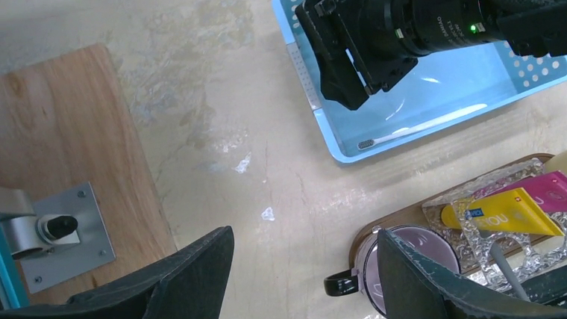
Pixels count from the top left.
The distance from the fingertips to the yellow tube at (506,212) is 20 cm.
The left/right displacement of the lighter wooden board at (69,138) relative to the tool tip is 30 cm to the left.
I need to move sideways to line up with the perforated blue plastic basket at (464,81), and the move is 20 cm to the right.
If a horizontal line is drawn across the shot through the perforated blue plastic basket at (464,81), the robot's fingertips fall below it.
